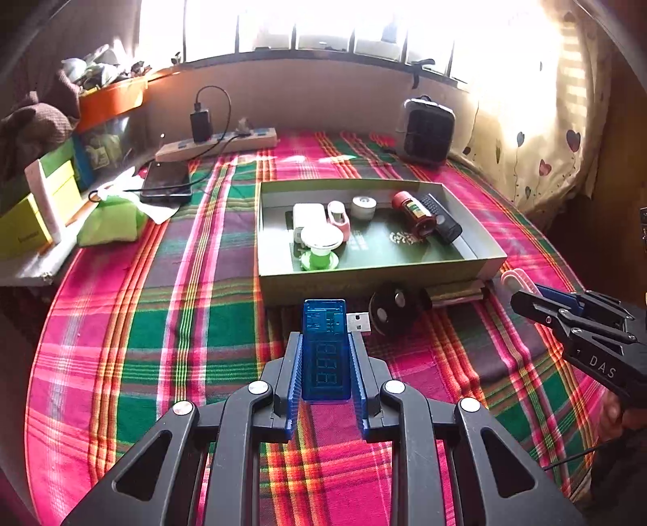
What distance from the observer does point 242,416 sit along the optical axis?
63mm

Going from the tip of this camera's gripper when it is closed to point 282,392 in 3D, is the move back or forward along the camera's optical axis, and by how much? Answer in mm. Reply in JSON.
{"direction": "back", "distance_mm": 54}

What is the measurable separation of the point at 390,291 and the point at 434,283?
52mm

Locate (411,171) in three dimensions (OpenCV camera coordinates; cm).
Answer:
(16.2, -19.0, 41.0)

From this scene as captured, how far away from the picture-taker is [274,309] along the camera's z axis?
19.0 cm

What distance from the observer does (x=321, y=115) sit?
53.3 centimetres

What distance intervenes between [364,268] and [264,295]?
0.075 meters

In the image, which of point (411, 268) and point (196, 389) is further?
point (411, 268)

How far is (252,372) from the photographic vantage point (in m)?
0.155

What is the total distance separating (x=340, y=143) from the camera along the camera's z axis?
491 millimetres

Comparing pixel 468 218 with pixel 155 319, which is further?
pixel 468 218

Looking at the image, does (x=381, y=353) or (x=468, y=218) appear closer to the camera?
(x=381, y=353)

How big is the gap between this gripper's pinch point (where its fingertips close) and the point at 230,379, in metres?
0.073

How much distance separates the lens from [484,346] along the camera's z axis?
176mm

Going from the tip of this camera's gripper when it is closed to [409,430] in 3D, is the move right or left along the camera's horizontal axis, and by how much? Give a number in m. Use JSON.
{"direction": "right", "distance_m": 0.024}

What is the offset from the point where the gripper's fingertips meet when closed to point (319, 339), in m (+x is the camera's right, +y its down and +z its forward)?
(-0.001, -0.004, -0.015)

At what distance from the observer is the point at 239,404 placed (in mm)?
68

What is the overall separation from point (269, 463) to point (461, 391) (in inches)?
5.54

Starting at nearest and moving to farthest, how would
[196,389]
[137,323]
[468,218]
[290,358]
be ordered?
[290,358] < [196,389] < [137,323] < [468,218]

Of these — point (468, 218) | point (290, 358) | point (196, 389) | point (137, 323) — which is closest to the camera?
point (290, 358)

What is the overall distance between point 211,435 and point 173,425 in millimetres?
13

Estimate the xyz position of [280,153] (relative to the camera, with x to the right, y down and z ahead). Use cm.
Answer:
(-7.9, -22.5, 41.7)

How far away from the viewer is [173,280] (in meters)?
0.202

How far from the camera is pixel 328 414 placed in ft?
0.456

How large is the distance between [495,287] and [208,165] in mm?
473

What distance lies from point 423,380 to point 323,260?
0.408ft

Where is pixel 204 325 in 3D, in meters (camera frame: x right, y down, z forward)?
(-0.092, 0.039, 0.175)
